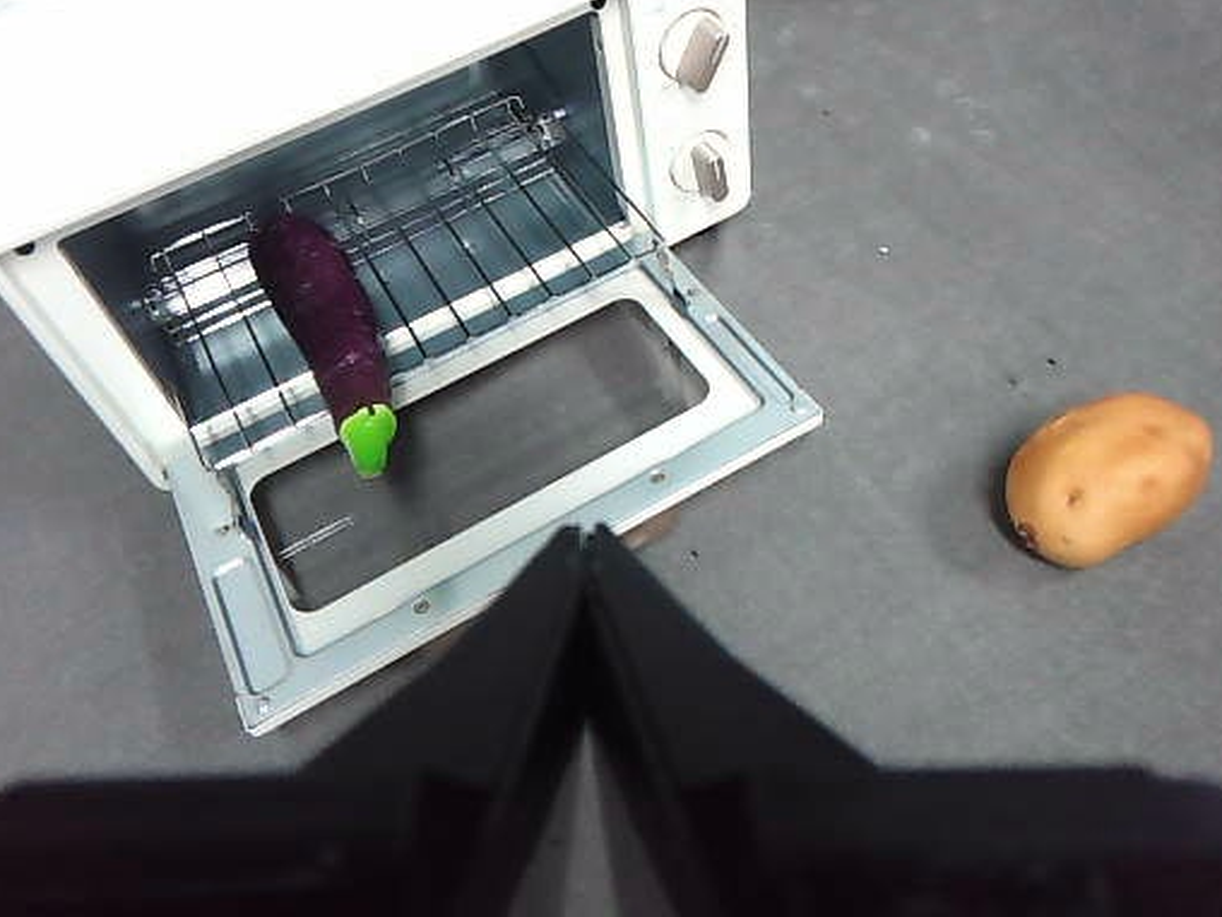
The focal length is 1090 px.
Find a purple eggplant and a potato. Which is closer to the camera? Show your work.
Purple eggplant: pixel (306, 277), depth ≈ 53.1 cm
Potato: pixel (1119, 465), depth ≈ 46.2 cm
Compare the depths: 46.2 < 53.1
Answer: potato
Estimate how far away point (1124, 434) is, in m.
0.469
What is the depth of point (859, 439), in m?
0.557
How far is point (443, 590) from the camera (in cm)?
48.7
